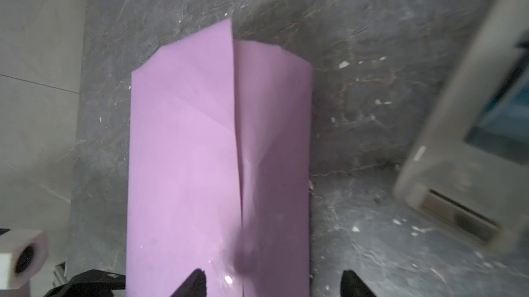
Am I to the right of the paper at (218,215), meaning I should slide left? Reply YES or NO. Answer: YES
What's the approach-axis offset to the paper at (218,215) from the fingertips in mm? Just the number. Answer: 21
